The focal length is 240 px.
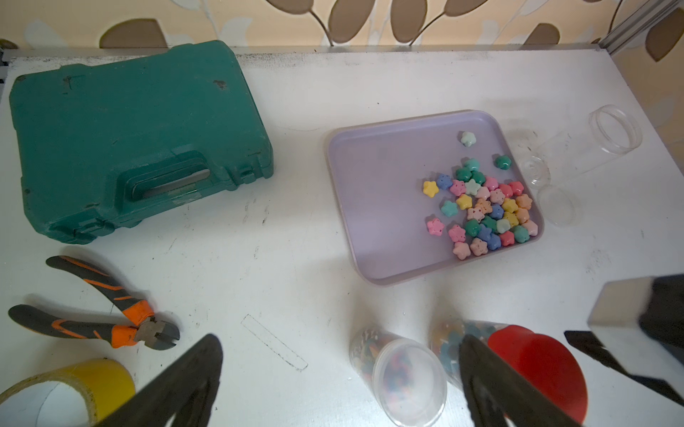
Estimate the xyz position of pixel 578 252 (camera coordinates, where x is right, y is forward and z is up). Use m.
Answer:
(0.373, 0.375, -0.058)

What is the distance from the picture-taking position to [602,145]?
0.991 feet

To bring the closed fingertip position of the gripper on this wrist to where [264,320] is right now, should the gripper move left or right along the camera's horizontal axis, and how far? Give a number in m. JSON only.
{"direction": "left", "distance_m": 0.090}

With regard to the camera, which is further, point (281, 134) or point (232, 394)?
point (281, 134)

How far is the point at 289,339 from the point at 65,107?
350mm

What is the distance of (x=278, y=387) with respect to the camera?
0.264 meters

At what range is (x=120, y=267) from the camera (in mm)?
275

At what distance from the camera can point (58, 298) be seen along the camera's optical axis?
0.258 m

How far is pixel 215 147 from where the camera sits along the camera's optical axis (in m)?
0.278

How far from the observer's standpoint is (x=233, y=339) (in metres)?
0.271

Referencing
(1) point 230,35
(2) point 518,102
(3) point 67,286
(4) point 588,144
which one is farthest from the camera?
(2) point 518,102

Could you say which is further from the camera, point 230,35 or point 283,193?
point 230,35

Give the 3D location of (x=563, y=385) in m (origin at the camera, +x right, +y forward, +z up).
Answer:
(0.171, 0.183, -0.125)

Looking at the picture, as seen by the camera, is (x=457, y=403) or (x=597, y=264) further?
(x=597, y=264)

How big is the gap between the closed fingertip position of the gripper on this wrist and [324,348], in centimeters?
21.3

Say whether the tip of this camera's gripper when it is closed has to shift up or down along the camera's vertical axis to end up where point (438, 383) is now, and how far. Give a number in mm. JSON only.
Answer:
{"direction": "down", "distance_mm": 70}

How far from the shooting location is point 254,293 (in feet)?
0.945

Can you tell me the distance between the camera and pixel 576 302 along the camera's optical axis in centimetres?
34.9

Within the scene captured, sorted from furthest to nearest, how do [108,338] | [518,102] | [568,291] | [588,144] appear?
[518,102] > [568,291] > [588,144] > [108,338]

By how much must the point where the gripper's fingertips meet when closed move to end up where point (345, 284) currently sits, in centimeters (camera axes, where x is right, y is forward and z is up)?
(0.6, 21.2, -3.6)

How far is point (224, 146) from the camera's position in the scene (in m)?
0.280

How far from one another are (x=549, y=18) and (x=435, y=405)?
2.265 ft

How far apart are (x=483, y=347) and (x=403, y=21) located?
512 millimetres

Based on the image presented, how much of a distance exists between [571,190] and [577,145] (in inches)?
4.74

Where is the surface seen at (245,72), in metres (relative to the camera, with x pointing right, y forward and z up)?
(-0.152, 0.380, 0.210)

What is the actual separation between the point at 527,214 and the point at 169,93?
0.515 m

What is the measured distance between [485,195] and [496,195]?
0.016 metres
